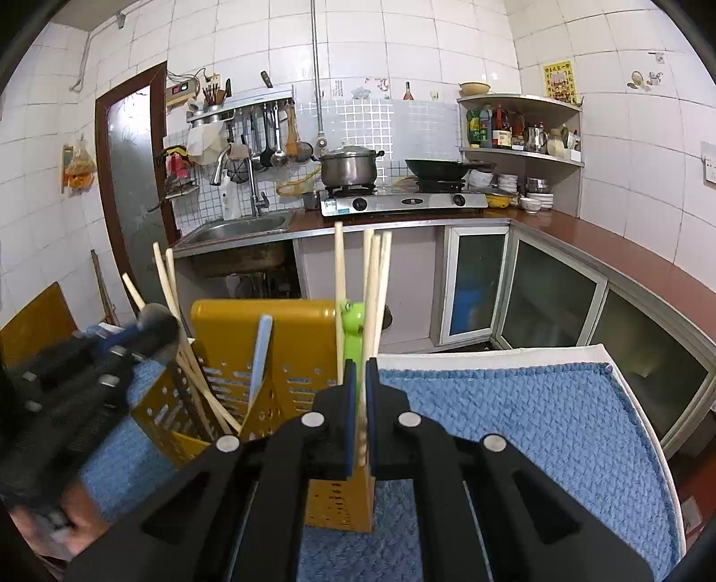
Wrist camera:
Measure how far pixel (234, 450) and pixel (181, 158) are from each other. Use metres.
About 1.653 m, straight-line.
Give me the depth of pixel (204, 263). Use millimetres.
I'd estimate 1028 mm.
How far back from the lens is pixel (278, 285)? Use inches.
Pixel (278, 285) sits about 59.1 in away.
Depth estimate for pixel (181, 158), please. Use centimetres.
It's roughly 116.4 cm from the lens.
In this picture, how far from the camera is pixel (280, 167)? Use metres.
About 1.314 m from the camera.
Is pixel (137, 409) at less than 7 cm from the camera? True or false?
false
